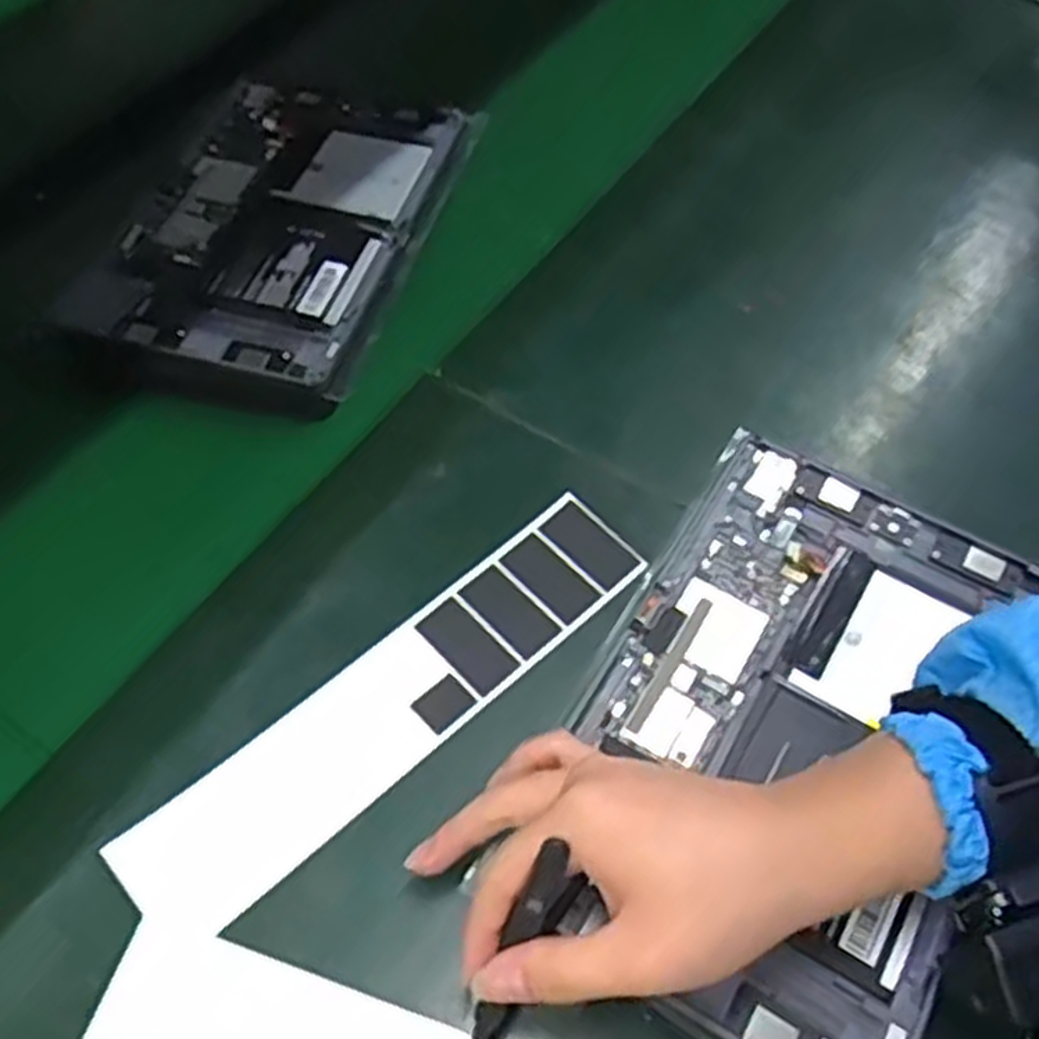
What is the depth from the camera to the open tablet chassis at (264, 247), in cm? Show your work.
Opposite edges: (51, 322), (478, 120)
Real span across the view ≈ 29.0 cm
Span in pixels = √((478 − 51)² + (322 − 120)²) = 472 px
Focal length ≈ 990 px
Depth = focal length × real span ÷ span in pixels = 990 × 29.0 ÷ 472 = 60.8 cm
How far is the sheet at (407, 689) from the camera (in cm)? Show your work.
Opposite edges: (136, 908), (620, 539)
Real span across the view ≈ 27.9 cm
Span in pixels = √((620 − 136)² + (908 − 539)²) = 609 px
Depth = focal length × real span ÷ span in pixels = 990 × 27.9 ÷ 609 = 45.4 cm
